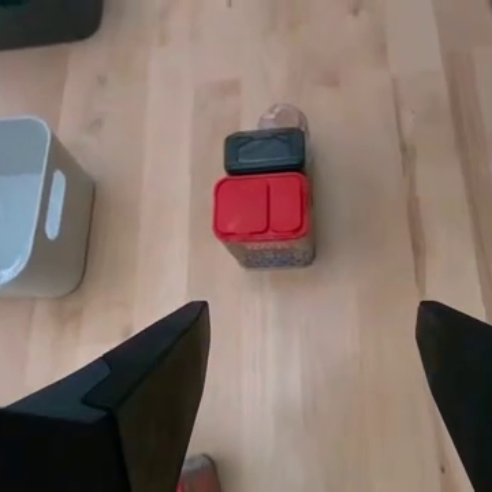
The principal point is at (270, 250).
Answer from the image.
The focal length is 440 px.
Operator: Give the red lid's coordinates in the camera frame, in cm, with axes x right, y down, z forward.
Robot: (-0.6, -3.4, 29.8)
